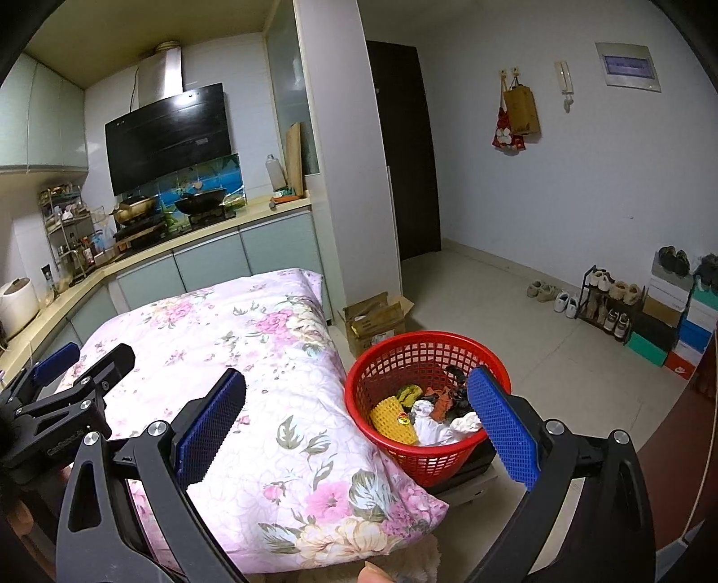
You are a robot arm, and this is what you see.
Query: Depth-wise, the point at x=363, y=345 or the point at x=379, y=422: which comes first?
Result: The point at x=379, y=422.
Query: Estimate how far from the lens the point at x=487, y=220 is.
Result: 2027 mm.
Query: does the point at x=345, y=516 sit closer to the lens than the point at x=286, y=284 does
Yes or no?
Result: Yes.
